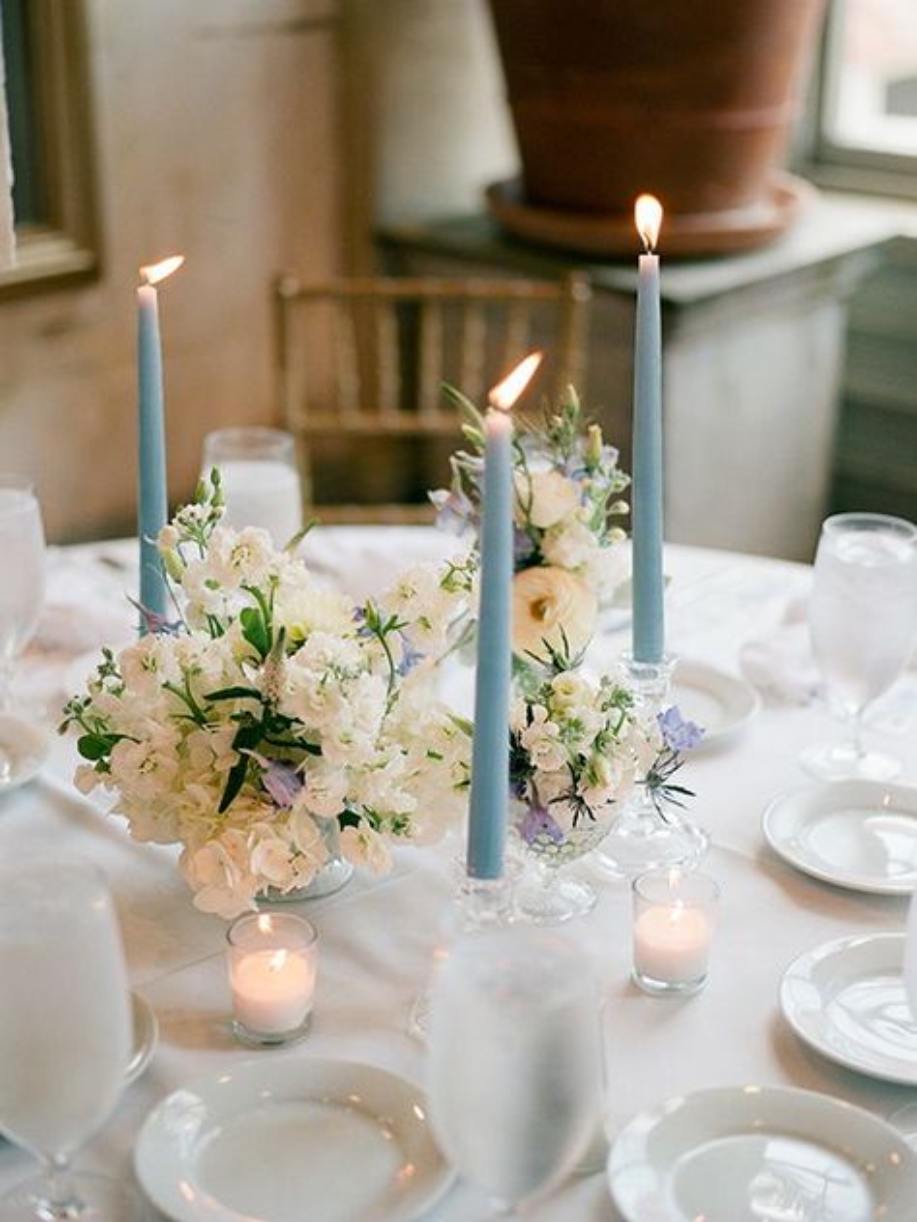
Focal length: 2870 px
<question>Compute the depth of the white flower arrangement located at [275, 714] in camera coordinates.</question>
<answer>1.58 m</answer>
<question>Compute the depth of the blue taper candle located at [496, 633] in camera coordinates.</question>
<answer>1.43 m</answer>
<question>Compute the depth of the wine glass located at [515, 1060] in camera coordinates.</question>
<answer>1.26 m</answer>
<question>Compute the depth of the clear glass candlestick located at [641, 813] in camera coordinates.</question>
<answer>1.79 m</answer>
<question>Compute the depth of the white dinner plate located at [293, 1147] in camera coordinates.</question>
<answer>1.47 m</answer>
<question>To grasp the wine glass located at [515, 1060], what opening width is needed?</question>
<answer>0.08 m</answer>
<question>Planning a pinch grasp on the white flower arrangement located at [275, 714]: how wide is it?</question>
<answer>0.22 m</answer>
